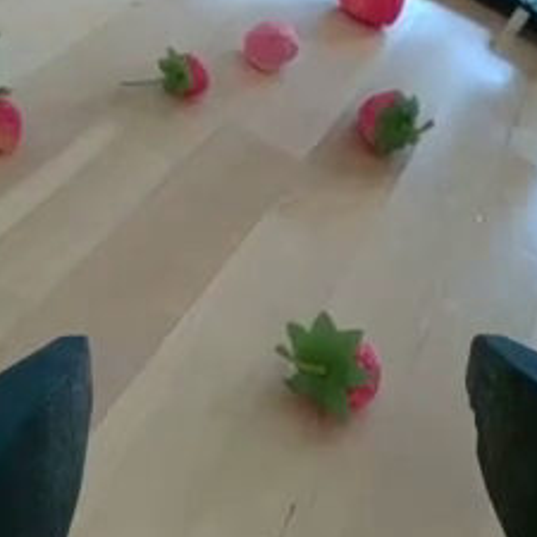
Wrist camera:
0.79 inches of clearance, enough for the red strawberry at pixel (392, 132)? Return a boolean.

False

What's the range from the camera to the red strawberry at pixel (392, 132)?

Roughly 17.0 inches

